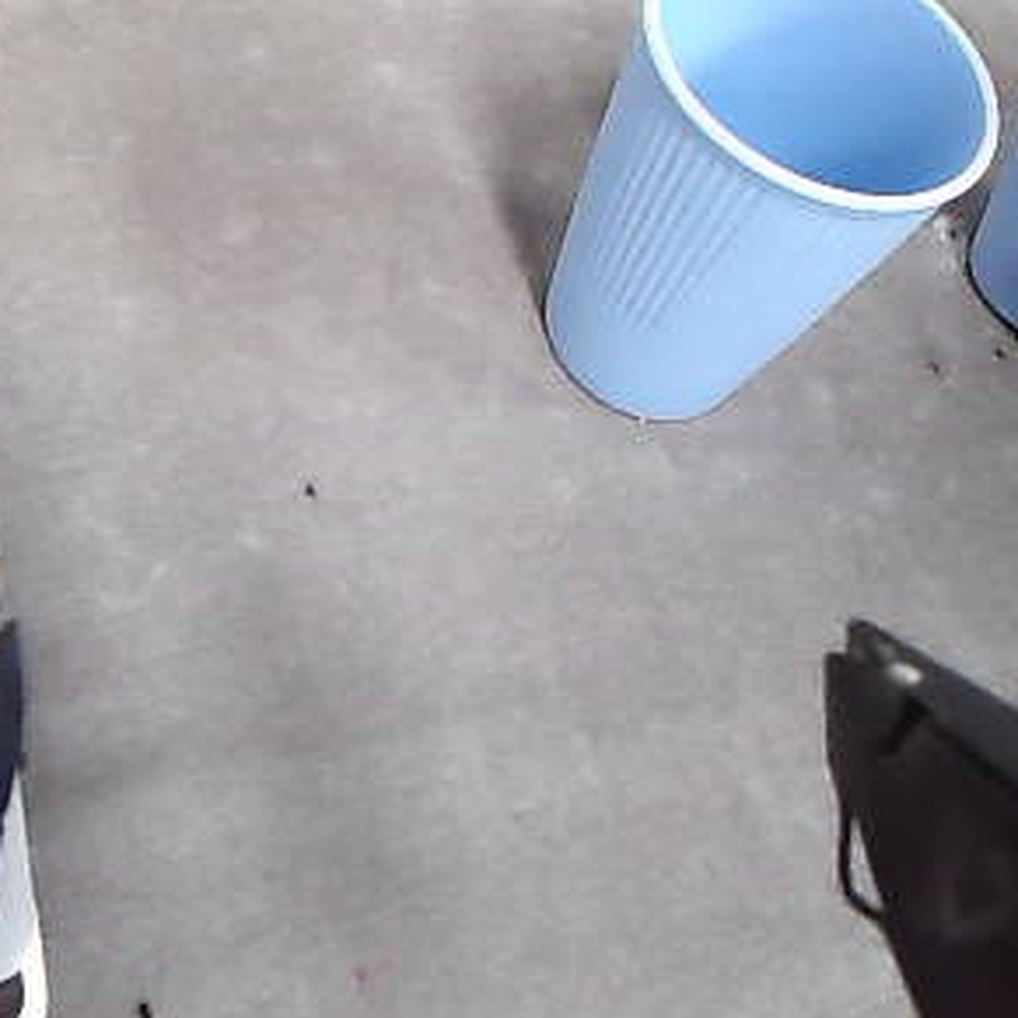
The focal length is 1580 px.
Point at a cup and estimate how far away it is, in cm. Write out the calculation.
Pixel: (802, 106)
Opposite edges: (634, 53), (844, 292)
Span in pixels = √((844 − 634)² + (292 − 53)²) = 318 px
True span ≈ 7.2 cm
Distance = focal length × true span / span in pixels = 1580 × 7.2 / 318 = 35.8 cm
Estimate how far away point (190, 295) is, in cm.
40.1
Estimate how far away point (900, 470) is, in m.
0.430
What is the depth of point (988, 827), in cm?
10.3
